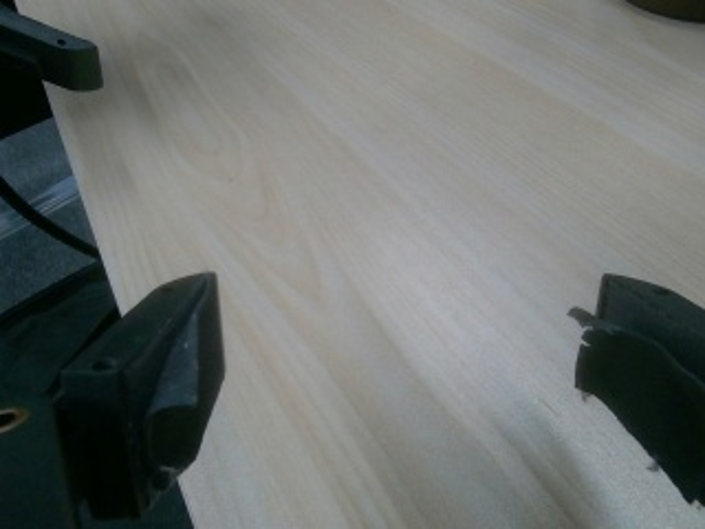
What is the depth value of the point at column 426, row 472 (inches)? 4.8 in, roughly.
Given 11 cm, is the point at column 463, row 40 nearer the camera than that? no
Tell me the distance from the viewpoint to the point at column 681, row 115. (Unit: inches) The depth is 7.0 in.
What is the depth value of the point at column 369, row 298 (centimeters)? Looks like 15.7 cm.
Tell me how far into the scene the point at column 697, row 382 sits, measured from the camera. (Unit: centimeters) I'd estimate 6.6 cm.
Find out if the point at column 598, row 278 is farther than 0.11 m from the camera yes
